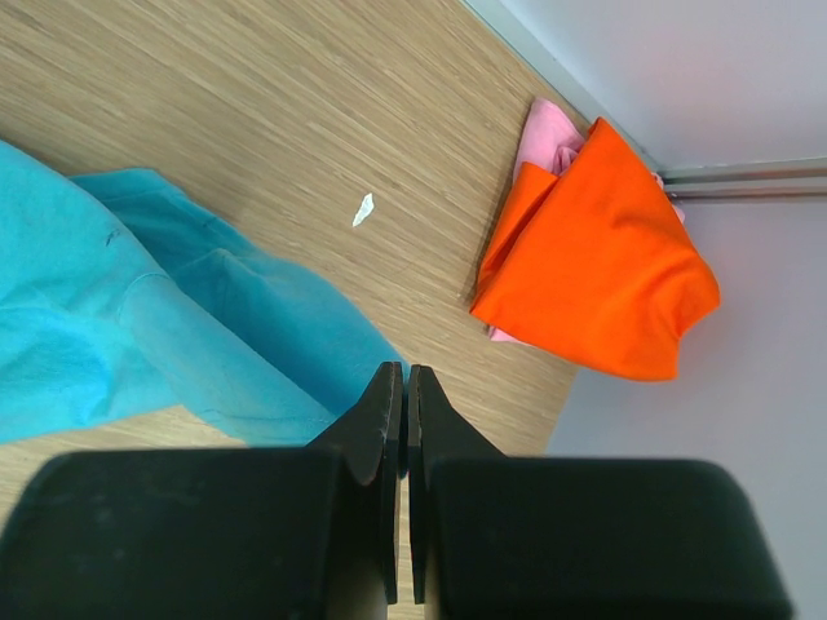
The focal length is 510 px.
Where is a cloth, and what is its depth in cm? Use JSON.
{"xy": [596, 278], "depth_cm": 44.0}
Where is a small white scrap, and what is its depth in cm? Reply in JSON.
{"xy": [366, 209], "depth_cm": 39.7}
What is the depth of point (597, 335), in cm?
45.1
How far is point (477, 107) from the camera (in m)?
0.433
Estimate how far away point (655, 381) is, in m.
0.520
